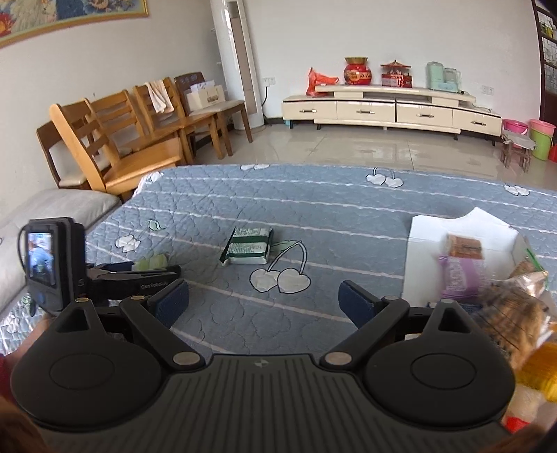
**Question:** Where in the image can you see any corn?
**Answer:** This photo doesn't show any corn.

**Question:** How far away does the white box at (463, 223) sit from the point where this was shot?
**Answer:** 0.9 ft

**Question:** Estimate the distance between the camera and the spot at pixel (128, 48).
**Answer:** 4.7 ft

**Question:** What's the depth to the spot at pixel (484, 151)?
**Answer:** 5.1 ft

